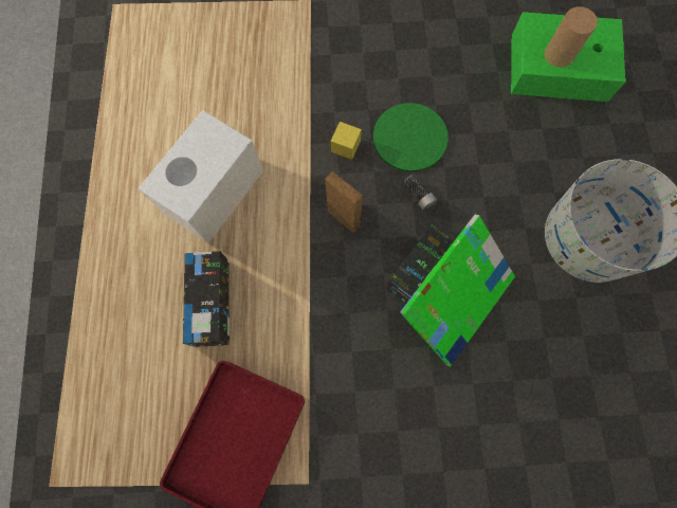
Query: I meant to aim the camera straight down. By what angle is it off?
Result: 16 deg
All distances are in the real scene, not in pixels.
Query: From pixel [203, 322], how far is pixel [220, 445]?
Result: 12.1 centimeters
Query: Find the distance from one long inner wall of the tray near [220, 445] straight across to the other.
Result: 8.9 centimeters
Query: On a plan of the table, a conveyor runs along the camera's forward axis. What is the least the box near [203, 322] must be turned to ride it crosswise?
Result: 87 deg
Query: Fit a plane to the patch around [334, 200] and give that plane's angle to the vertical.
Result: 0 deg
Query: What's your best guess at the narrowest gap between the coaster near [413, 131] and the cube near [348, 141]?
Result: 1.4 centimeters
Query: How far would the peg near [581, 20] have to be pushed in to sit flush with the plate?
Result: 5.4 centimeters
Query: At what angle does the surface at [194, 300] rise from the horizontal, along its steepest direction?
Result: 0 deg
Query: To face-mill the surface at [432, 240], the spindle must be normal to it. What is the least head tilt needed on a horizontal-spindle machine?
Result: 90 deg
